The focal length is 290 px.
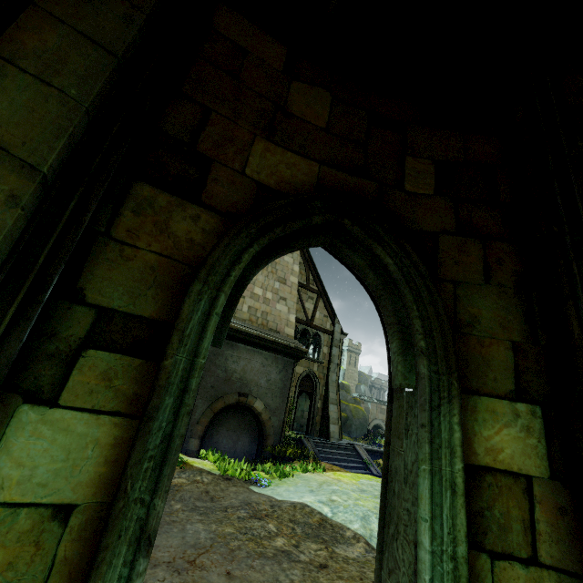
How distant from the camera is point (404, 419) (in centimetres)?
210

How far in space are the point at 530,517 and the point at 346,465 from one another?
15214mm

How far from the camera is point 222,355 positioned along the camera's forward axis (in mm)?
12023

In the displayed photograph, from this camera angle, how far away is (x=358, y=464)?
15586 mm

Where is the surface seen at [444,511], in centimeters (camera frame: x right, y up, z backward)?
(85, -122, -162)

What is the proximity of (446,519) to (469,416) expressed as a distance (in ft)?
1.90

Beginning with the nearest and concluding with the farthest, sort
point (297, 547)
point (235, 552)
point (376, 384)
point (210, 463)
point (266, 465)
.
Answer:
point (235, 552) → point (297, 547) → point (210, 463) → point (266, 465) → point (376, 384)

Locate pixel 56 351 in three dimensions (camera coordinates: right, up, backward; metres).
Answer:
(-1.08, -0.28, -1.35)

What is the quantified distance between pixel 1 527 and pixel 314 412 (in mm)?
17919

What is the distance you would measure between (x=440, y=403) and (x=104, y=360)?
6.33 feet

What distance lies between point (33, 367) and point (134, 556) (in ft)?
3.10

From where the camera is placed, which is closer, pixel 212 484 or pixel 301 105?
pixel 301 105

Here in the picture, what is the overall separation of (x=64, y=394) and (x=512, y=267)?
2.90 metres

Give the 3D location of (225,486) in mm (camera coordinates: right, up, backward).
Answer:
(-1812, -5363, -8000)

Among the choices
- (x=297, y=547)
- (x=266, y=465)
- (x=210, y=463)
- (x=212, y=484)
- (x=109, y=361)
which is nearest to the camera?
(x=109, y=361)

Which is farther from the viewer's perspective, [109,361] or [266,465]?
[266,465]

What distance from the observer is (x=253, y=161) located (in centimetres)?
215

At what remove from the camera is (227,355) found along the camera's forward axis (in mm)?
12133

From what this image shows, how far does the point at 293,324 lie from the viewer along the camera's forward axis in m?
15.0

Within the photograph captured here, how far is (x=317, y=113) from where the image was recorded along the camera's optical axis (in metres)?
2.57

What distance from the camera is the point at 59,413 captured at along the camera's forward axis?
129 centimetres

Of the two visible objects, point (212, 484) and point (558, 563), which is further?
point (212, 484)

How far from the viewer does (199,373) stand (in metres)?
1.59
